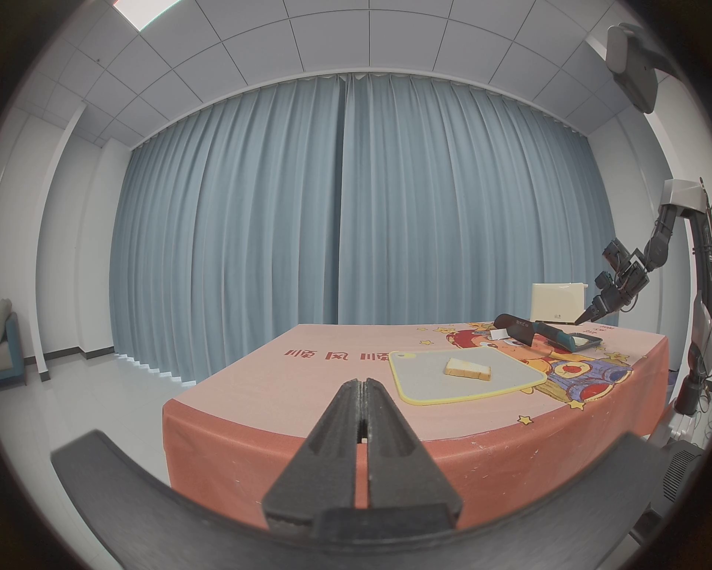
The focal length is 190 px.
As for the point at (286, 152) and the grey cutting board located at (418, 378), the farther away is the point at (286, 152).
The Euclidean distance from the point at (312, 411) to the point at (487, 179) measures 169.1cm.
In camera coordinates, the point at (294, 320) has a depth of 120.7cm.
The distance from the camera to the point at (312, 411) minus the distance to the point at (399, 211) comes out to -98.1cm.
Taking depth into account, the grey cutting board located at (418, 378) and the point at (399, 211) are 112.1cm apart.
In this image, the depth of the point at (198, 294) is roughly 126.0cm.
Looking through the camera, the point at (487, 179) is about 114.9cm away.
